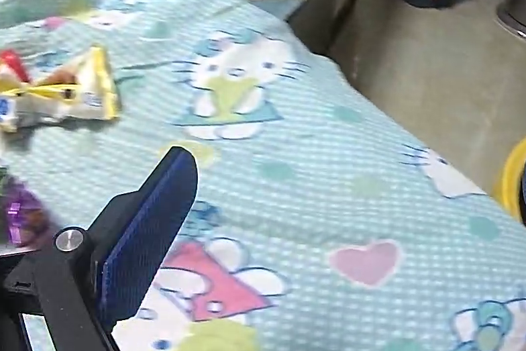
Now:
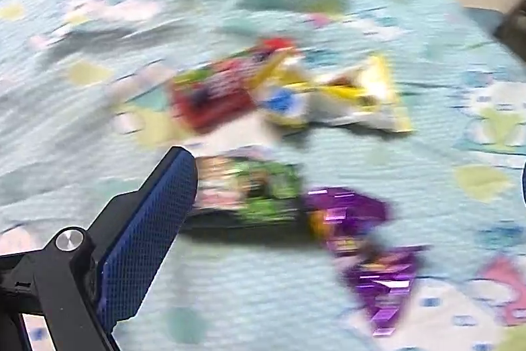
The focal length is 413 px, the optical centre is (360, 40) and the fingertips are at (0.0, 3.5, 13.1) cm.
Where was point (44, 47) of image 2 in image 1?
out of view
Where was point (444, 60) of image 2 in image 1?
[178, 34]
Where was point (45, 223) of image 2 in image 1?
out of view
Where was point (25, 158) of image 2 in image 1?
out of view
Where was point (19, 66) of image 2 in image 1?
out of view
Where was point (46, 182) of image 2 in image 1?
out of view
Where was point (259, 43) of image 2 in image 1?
out of view
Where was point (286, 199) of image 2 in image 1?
out of view
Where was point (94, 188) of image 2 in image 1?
out of view
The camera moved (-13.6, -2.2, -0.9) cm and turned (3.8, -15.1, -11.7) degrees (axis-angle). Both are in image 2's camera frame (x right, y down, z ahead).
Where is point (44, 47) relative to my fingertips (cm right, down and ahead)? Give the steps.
Same point in image 1: out of view, so can't triangulate
Depth by eye ≈ 24.5 cm
Right of the camera ≈ -24.0 cm
Down from the camera ≈ 0.5 cm
Offset = (right, down, depth) − fingertips = (-24.0, 0.5, 24.5) − (0.0, 3.5, 13.1) = (-24.0, -3.0, 11.4) cm
Would the fingertips close on that exact spot? no
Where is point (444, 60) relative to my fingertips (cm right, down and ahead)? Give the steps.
Same point in image 1: (178, 34)
Lens distortion: too large to triangulate
Depth by eye ≈ 35.7 cm
Right of the camera = (x − centre x) × depth / focal length = (444 − 360) × 35.7 / 413 = 7.3 cm
Down from the camera = (y − centre y) × depth / focal length = (60 − 40) × 35.7 / 413 = 1.7 cm
Offset = (right, down, depth) − fingertips = (7.3, 1.7, 35.7) − (0.0, 3.5, 13.1) = (7.3, -1.8, 22.6) cm
Would the fingertips close on that exact spot? no
